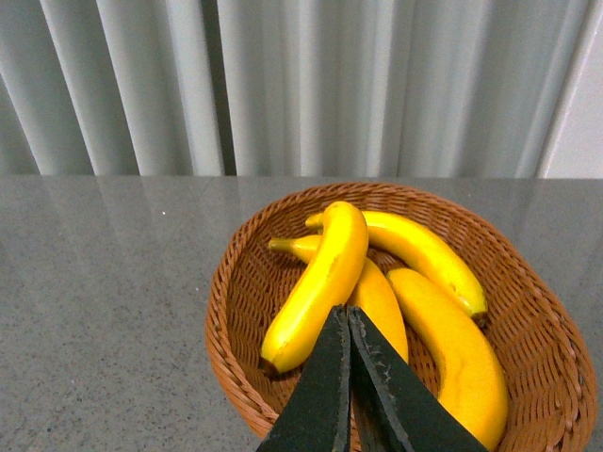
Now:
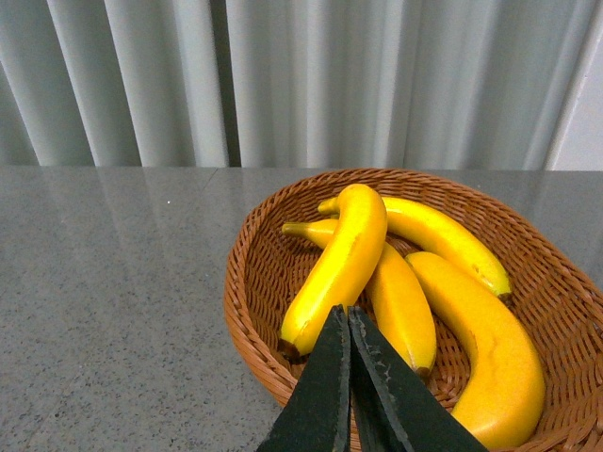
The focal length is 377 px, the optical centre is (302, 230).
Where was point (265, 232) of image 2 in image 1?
[251, 248]
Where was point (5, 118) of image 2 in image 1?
[6, 128]
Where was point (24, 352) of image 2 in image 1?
[20, 367]
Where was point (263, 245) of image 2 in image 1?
[249, 262]
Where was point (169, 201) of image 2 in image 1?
[164, 212]
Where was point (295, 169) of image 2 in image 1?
[289, 178]
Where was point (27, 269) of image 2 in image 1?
[25, 283]
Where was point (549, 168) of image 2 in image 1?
[542, 175]
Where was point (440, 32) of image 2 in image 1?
[431, 42]
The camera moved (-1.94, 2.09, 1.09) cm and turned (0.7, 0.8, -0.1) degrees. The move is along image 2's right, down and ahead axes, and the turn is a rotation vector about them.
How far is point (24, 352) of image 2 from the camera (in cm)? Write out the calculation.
Match in image 1: (20, 367)
Lens distortion: small
Without the rotation = (20, 367) rotated by (-0.7, -0.8, 0.1) degrees = (10, 373)
Shift in y = 373 - 352 = 21 px
Pixels from centre = 373 - 230 = 143 px
Depth = (focal length * move down - pixels from centre * move ahead) / shift = (377 * 2.09 - 143 * 1.09) / 21 = (787.93 - 155.87) / 21 = 632.06 / 21 = 30.1 cm
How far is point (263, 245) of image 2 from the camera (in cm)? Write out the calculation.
Match in image 1: (249, 262)
Lens distortion: small
Without the rotation = (249, 262) rotated by (-0.7, -0.8, 0.1) degrees = (243, 267)
Shift in y = 267 - 245 = 22 px
Pixels from centre = 267 - 230 = 37 px
Depth = (focal length * move down - pixels from centre * move ahead) / shift = (377 * 2.09 - 37 * 1.09) / 22 = (787.93 - 40.33) / 22 = 747.6 / 22 = 34.0 cm
